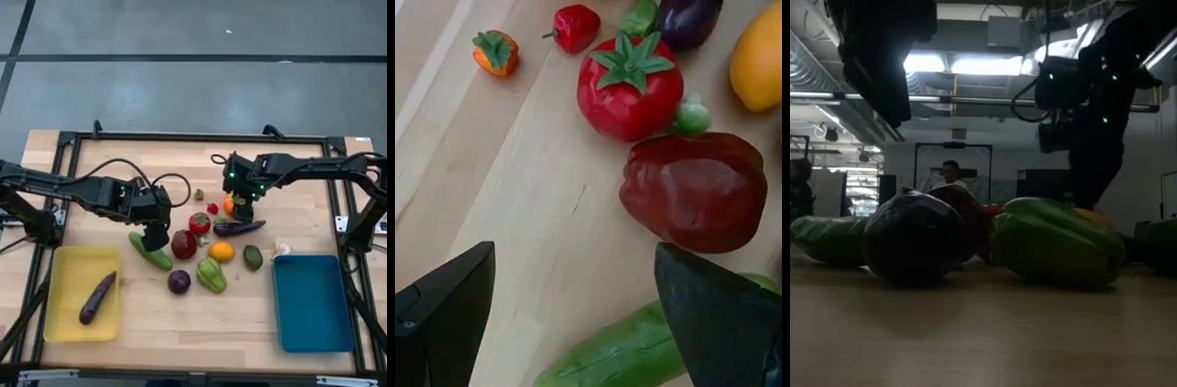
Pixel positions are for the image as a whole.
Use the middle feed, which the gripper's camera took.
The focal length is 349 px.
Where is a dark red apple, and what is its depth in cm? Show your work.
Pixel: (694, 192)
Edges: (619, 192), (766, 192)
Span in pixels = 766 - 619 = 147 px
Real span ≈ 8.2 cm
Depth = focal length · real span / span in pixels = 349 · 8.2 / 147 = 19.5 cm
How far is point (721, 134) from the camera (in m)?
0.21
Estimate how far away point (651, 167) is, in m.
0.21
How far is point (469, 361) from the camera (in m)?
0.09
